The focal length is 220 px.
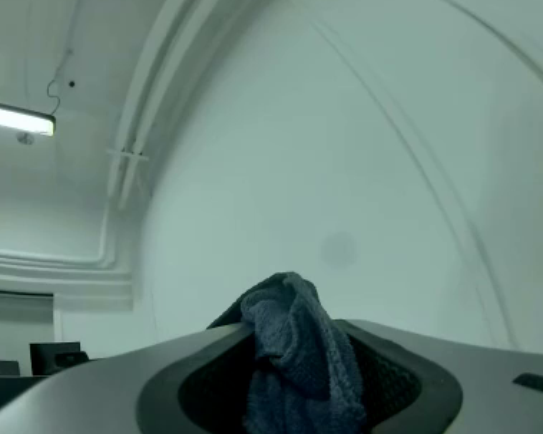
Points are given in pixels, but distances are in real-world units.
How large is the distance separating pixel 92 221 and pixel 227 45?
2416mm

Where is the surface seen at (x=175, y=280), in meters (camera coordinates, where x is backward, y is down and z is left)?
(-1.415, 0.432, 0.666)

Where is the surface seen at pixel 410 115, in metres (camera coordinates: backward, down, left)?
(-0.385, -0.223, -0.295)

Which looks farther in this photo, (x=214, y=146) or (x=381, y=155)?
(x=214, y=146)

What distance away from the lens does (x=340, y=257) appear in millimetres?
496

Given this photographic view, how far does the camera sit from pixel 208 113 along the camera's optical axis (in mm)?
1353

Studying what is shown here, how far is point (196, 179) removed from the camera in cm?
130.8

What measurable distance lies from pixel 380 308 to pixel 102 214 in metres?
3.015

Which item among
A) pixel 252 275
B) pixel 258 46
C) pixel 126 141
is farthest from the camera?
pixel 126 141

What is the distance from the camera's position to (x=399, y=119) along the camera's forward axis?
40.6cm

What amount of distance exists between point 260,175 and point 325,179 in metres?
0.312

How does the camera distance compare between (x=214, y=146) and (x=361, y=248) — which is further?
(x=214, y=146)

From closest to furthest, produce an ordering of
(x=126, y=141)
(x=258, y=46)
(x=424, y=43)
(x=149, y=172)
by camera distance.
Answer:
(x=424, y=43) → (x=258, y=46) → (x=126, y=141) → (x=149, y=172)

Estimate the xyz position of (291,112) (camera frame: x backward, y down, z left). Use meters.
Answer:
(-0.705, -0.364, -0.065)

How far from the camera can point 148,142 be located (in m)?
2.221

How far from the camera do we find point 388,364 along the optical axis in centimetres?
6.4

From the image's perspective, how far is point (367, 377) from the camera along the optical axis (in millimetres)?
74

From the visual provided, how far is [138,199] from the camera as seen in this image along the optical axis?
100.76 inches

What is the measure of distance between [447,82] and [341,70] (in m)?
0.317

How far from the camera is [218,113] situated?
3.993ft

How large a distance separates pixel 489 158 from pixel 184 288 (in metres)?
1.474

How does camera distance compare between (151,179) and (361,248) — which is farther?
(151,179)

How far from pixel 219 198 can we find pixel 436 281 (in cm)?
92.1
